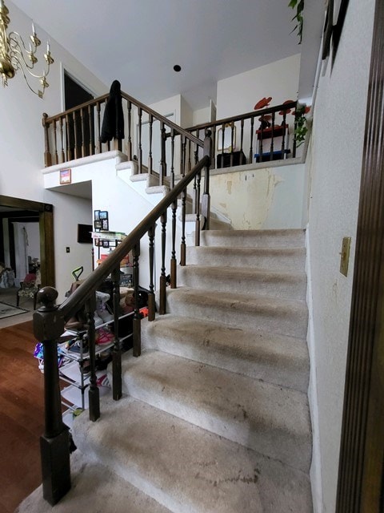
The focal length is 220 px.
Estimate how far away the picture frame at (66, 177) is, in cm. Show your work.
Edge pixels: (65, 169), (65, 184)
Actual span ≈ 24.8 cm
Apparent span = 184 - 169 = 15 px
Depth = focal length · actual span / apparent span = 220 · 24.8 / 15 = 363.7 cm
